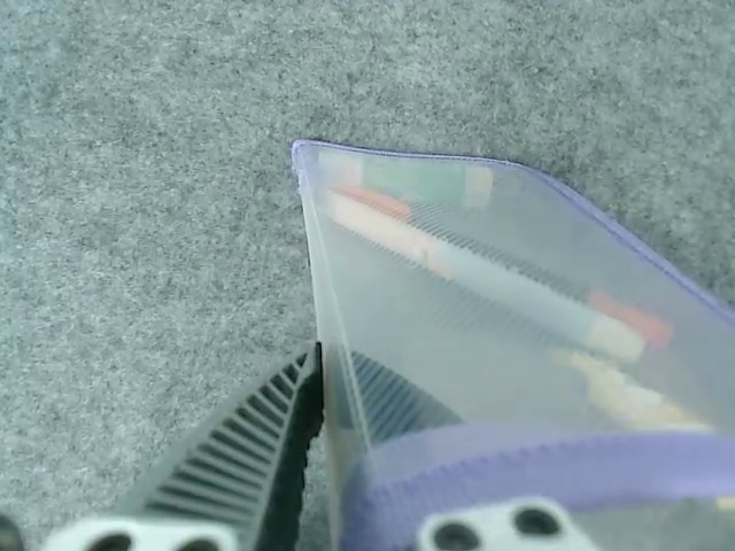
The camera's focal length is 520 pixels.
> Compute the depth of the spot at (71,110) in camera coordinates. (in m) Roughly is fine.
That's 0.25 metres.
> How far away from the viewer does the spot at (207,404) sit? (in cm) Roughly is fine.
The depth is 25 centimetres.
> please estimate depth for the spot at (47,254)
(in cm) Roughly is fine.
It's about 25 centimetres away.
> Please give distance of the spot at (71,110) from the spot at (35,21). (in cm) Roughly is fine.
Around 5 centimetres, point to point.
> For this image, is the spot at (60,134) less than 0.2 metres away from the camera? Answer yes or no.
no
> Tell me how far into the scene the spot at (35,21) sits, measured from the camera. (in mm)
The camera is 251 millimetres from the spot at (35,21).
